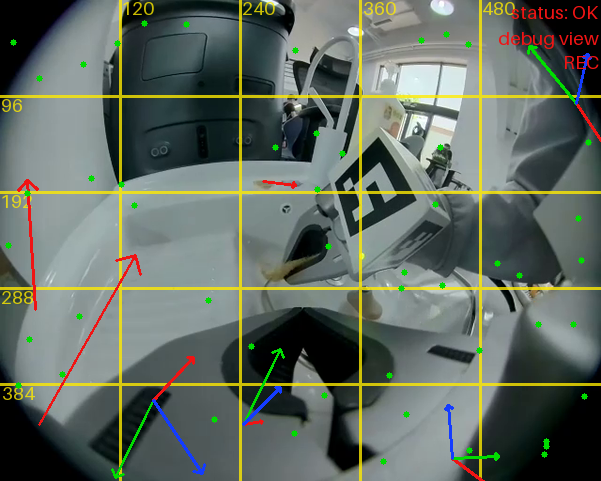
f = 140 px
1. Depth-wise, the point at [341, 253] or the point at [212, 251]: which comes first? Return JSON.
{"result": "point at [341, 253]"}
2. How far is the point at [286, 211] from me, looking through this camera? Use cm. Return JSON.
{"result_cm": 26.4}
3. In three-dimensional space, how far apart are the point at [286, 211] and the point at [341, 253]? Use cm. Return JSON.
{"result_cm": 15.6}
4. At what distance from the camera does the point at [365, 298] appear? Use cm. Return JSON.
{"result_cm": 26.8}
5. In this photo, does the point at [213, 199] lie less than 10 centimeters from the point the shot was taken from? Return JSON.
{"result": false}
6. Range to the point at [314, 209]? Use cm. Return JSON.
{"result_cm": 17.8}
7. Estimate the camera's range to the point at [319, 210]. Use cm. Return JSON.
{"result_cm": 16.9}
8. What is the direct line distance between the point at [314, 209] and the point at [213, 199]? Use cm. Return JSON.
{"result_cm": 15.6}
